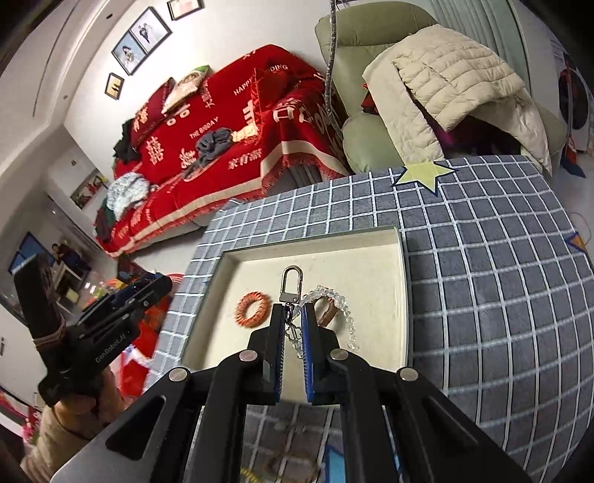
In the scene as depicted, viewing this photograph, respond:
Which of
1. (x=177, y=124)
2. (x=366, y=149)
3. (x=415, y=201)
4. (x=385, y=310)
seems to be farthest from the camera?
(x=177, y=124)

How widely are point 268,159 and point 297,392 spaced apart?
883 millimetres

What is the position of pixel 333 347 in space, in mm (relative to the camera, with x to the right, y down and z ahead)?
(17, 37, 86)

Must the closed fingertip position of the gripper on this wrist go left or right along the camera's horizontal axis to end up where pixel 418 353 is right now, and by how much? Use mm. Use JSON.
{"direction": "right", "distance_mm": 131}

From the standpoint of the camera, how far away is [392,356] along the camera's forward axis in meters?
0.203

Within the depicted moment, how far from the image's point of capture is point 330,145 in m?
0.846

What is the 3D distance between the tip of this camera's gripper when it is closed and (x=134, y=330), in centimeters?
12.5

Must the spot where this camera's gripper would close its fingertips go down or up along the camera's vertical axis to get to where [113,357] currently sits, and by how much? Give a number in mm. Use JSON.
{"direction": "down", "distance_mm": 42}

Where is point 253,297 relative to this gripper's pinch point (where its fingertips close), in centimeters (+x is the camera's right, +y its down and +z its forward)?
(-5.5, 2.6, 19.4)

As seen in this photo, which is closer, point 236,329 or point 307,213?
point 236,329

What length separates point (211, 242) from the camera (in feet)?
1.628

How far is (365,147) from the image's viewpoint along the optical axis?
0.579 m

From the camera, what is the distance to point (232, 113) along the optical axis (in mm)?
1338

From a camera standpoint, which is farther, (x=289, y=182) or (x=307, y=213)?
(x=289, y=182)

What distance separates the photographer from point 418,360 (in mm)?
188

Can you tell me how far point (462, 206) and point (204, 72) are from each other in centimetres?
191.4

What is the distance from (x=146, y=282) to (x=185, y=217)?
4.276 ft

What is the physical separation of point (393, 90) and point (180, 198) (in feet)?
4.263

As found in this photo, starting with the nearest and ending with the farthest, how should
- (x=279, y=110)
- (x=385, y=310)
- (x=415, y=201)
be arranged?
1. (x=385, y=310)
2. (x=415, y=201)
3. (x=279, y=110)

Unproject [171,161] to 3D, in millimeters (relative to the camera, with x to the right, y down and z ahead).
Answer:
(-1048, -816, 1691)

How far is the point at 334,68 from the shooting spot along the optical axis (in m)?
0.832

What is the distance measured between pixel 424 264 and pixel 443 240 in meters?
0.047

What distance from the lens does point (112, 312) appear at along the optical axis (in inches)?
7.29

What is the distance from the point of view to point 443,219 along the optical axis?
10.58 inches

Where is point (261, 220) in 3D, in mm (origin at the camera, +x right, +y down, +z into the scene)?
(-60, -68, 461)

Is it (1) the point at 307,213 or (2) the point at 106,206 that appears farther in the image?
(2) the point at 106,206

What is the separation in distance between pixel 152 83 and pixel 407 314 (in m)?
2.476
